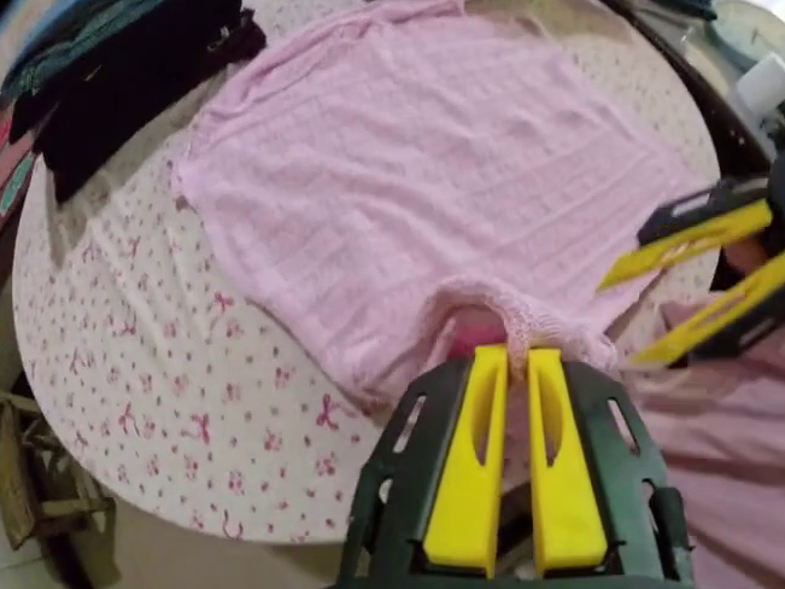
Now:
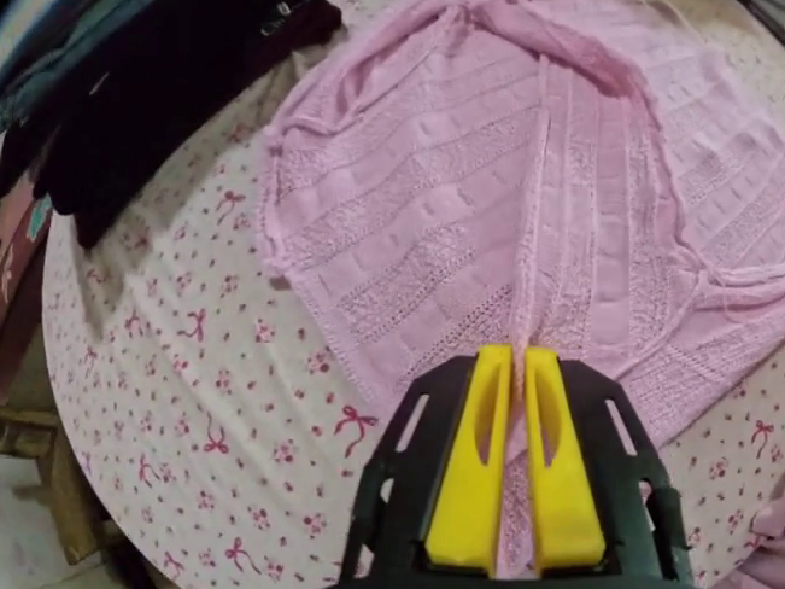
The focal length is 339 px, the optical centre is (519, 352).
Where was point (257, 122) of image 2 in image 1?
[194, 113]
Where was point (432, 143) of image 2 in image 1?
[301, 124]
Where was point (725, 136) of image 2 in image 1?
[545, 112]
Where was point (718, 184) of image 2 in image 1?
[524, 143]
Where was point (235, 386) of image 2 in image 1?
[146, 285]
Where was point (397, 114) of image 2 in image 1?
[283, 106]
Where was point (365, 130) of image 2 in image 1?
[261, 118]
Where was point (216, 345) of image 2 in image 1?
[139, 259]
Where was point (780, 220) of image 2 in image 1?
[592, 171]
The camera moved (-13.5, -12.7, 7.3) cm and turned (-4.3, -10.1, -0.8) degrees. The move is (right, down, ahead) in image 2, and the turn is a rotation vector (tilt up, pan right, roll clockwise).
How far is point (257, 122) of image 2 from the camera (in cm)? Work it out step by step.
In image 1: (194, 113)
Lens distortion: too large to triangulate
Depth ≈ 24.9 cm
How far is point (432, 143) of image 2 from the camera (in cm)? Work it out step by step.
In image 1: (301, 124)
Lens distortion: too large to triangulate
Depth ≈ 26.7 cm
